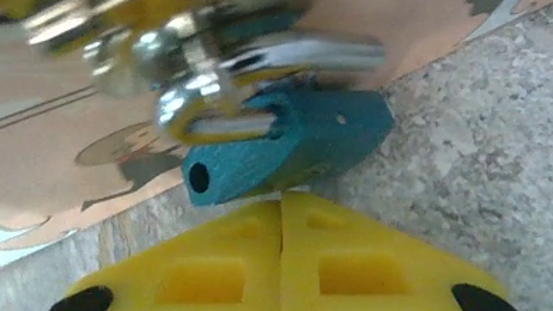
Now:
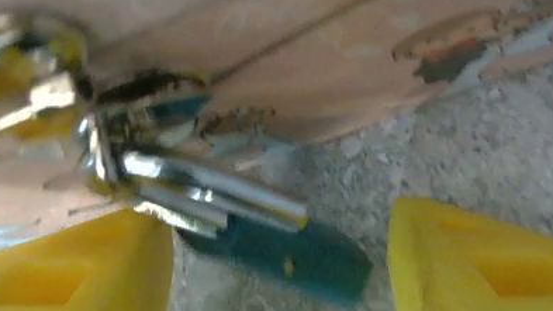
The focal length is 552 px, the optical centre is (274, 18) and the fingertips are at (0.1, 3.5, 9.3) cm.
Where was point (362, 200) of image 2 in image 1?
[405, 167]
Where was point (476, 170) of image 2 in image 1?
[517, 117]
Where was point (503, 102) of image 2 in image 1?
[529, 46]
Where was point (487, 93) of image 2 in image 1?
[513, 41]
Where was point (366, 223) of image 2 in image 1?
[414, 190]
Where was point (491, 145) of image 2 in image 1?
[527, 90]
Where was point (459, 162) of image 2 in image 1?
[498, 112]
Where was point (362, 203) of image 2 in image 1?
[406, 170]
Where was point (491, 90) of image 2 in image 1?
[516, 38]
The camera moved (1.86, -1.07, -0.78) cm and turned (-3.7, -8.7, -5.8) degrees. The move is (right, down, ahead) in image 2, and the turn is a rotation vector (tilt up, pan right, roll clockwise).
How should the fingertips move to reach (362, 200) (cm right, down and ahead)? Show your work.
Same point in image 1: (405, 167)
Lens distortion: small
Without the rotation = (405, 167) rotated by (3.7, 8.7, 5.8) degrees = (480, 152)
Shift in x = 480 - 362 = 118 px
Pixels from centre = 480 - 274 = 206 px
Depth = (focal length * move right - pixels from centre * move ahead) / shift = (552 * 1.86 - 206 * (-0.78)) / 118 = (1026.72 - (-160.68)) / 118 = 1187.4 / 118 = 10.1 cm
Right of the camera = (x - centre x) * depth / focal length = (362 - 274) * 10.1 / 552 = 1.6 cm
Down from the camera = (y - centre y) * depth / focal length = (200 - 18) * 10.1 / 552 = 3.3 cm
From the fingertips = (right, down, depth) - fingertips = (1.6, 3.3, 10.1) - (0.1, 3.5, 9.3) = (1.5, -0.2, 0.8) cm
Between the fingers? maybe
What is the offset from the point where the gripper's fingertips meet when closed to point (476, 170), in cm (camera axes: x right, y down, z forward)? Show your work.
Same point in image 1: (517, 117)
Lens distortion: small
Without the rotation = (517, 117) rotated by (3.7, 8.7, 5.8) degrees = (611, 117)
Shift in x = 611 - 476 = 135 px
Pixels from centre = 611 - 274 = 337 px
Depth = (focal length * move right - pixels from centre * move ahead) / shift = (552 * 1.86 - 337 * (-0.78)) / 135 = (1026.72 - (-262.86)) / 135 = 1289.58 / 135 = 9.6 cm
Right of the camera = (x - centre x) * depth / focal length = (476 - 274) * 9.6 / 552 = 3.5 cm
Down from the camera = (y - centre y) * depth / focal length = (170 - 18) * 9.6 / 552 = 2.6 cm
From the fingertips = (right, down, depth) - fingertips = (3.5, 2.6, 9.6) - (0.1, 3.5, 9.3) = (3.4, -0.9, 0.3) cm
Between the fingers? maybe
